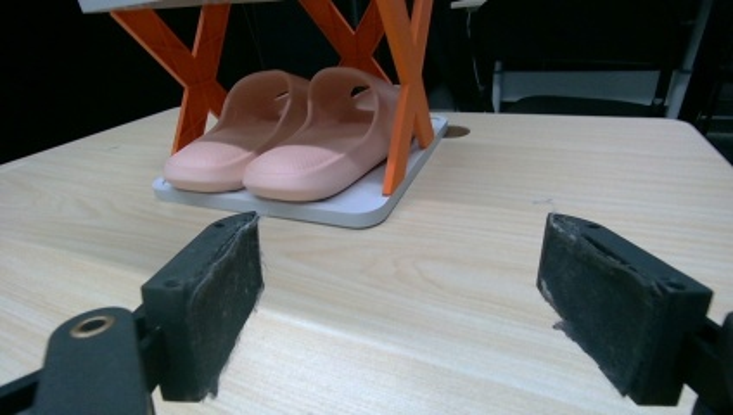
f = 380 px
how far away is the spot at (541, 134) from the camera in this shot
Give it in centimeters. ~41.6 centimeters
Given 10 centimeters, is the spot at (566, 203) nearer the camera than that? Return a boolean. false
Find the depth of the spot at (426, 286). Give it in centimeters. ~21.7 centimeters
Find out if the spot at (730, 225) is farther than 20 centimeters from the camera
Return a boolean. true
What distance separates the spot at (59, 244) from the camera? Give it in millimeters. ~297 millimeters
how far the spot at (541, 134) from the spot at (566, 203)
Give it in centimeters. ~16.0 centimeters
